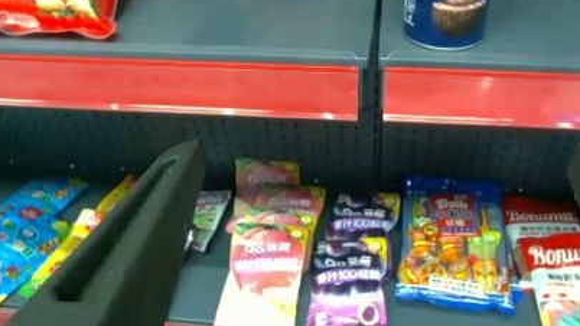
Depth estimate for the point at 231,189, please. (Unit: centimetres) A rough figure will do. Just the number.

87

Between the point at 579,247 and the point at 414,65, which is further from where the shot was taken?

point at 579,247

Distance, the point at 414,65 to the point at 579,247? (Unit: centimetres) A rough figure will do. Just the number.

48

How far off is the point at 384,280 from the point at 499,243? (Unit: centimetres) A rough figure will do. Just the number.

18

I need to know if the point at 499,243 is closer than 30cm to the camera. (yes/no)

No.

